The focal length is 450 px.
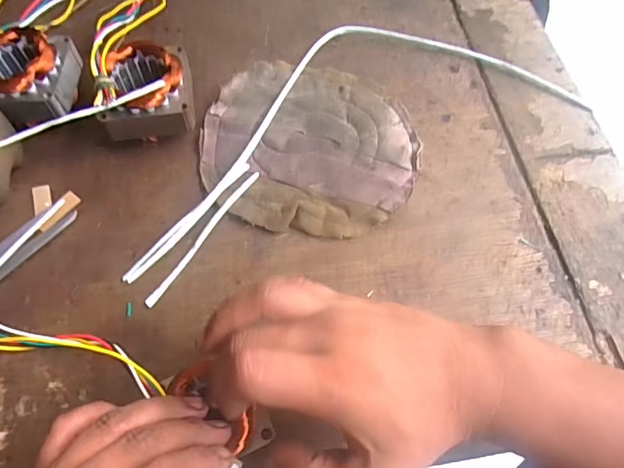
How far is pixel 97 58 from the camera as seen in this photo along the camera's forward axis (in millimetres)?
362

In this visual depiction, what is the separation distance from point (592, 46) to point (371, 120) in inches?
74.44

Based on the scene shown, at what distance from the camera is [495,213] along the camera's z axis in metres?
0.38

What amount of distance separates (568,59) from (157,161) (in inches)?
79.96

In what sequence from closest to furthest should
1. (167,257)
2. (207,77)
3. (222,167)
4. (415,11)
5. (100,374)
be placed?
(100,374), (167,257), (222,167), (207,77), (415,11)

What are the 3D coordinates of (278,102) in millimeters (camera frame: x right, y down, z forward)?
(-31, -119, 407)

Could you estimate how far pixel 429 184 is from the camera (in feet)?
1.27

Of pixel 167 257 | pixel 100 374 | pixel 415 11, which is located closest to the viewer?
pixel 100 374

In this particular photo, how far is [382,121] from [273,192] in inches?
4.79

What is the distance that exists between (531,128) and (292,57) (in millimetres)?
233

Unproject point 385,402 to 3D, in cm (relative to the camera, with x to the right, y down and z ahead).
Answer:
(3.3, 7.7, 20.8)

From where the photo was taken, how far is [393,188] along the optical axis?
1.225ft

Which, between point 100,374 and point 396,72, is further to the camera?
point 396,72

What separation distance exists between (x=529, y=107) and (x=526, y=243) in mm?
146

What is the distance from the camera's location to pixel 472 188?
38.8 centimetres

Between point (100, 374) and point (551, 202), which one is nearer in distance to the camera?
point (100, 374)

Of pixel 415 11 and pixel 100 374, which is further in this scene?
pixel 415 11

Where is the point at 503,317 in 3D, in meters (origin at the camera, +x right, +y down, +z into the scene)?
(0.140, 0.061, 0.339)

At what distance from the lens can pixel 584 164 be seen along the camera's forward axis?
409 millimetres

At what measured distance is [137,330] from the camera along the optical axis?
317mm

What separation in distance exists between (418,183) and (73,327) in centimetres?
28.9

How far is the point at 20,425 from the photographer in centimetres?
28.8

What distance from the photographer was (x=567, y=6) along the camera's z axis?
1.78m
